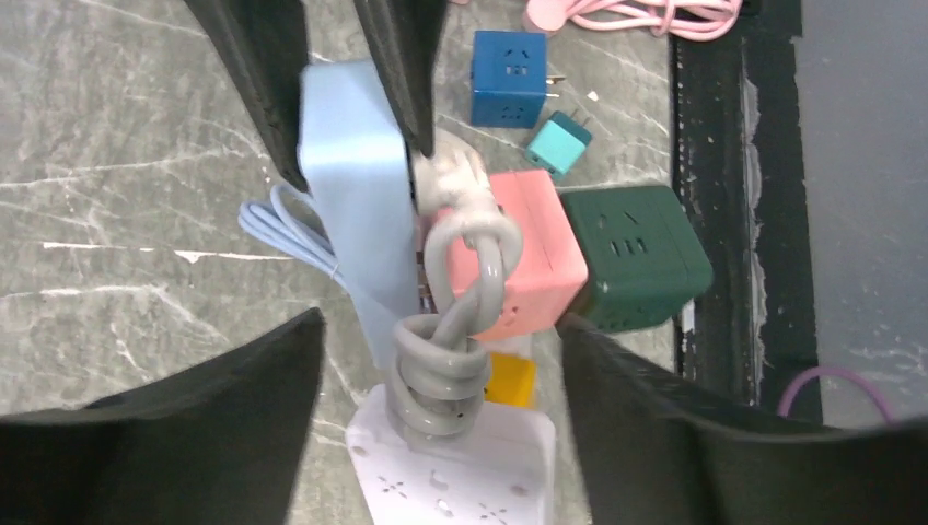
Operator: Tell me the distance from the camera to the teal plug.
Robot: Roughly 15.9 inches
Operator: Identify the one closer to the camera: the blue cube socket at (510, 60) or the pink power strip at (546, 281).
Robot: The pink power strip
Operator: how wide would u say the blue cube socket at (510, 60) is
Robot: Roughly 2.3 inches
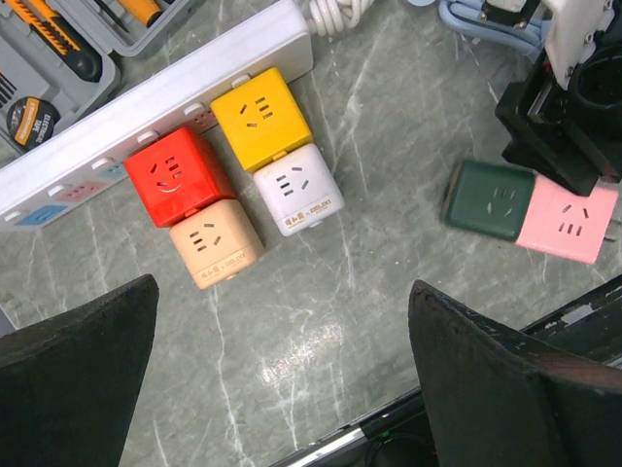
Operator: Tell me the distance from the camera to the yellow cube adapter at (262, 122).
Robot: Roughly 12.5 inches
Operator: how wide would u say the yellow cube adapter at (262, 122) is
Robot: Roughly 2.3 inches
